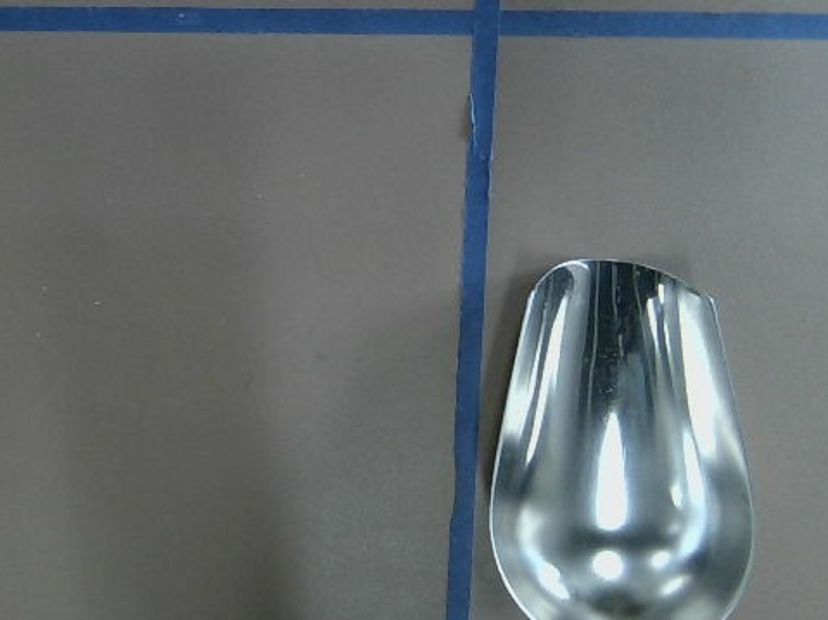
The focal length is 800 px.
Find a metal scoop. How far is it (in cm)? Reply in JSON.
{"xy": [621, 515], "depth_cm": 31.7}
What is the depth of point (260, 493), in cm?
34.5
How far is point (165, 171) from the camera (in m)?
0.33
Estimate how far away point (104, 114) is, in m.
0.33
